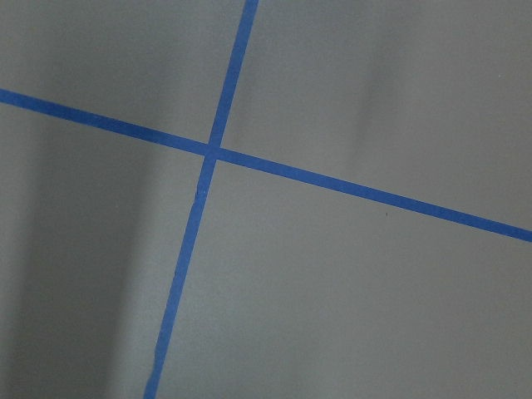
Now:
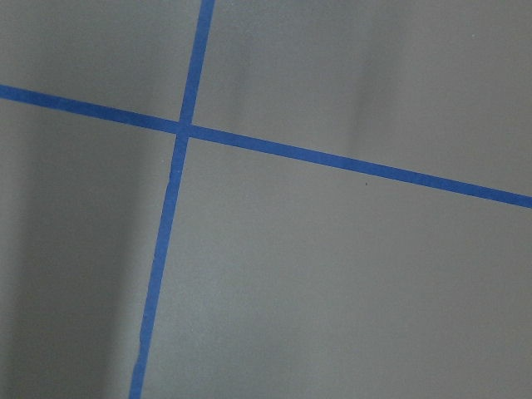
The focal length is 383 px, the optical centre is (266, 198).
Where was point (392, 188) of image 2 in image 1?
[411, 219]
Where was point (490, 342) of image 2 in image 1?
[496, 373]
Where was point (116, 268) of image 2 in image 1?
[137, 284]
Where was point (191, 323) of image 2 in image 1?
[206, 341]
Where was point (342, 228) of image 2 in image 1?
[360, 255]
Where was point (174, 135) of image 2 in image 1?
[202, 157]
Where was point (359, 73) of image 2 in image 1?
[386, 106]
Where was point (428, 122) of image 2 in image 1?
[450, 157]
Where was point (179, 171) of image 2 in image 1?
[205, 192]
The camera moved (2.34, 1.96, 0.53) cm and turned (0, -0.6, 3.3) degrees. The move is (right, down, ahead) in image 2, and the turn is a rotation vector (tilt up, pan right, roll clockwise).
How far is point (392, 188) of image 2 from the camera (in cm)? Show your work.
Same point in image 1: (411, 219)
Lens distortion: small
With the camera's turn undone = (411, 219) rotated by (0, 0.6, -3.3) degrees = (417, 211)
Shift in x = 417 − 392 = 25 px
Pixels from centre = 417 − 266 = 151 px
Depth = (focal length × move right − pixels from centre × move ahead) ÷ shift = (383 × 2.34 − 151 × 0.53) ÷ 25 = (896.22 − 80.03) ÷ 25 = 816.19 ÷ 25 = 32.6 cm
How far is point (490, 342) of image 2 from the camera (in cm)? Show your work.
Same point in image 1: (496, 373)
Lens distortion: small
With the camera's turn undone = (496, 373) rotated by (0, 0.6, -3.3) degrees = (511, 360)
Shift in x = 511 − 490 = 21 px
Pixels from centre = 511 − 266 = 245 px
Depth = (focal length × move right − pixels from centre × move ahead) ÷ shift = (383 × 2.34 − 245 × 0.53) ÷ 21 = (896.22 − 129.85) ÷ 21 = 766.37 ÷ 21 = 36.5 cm
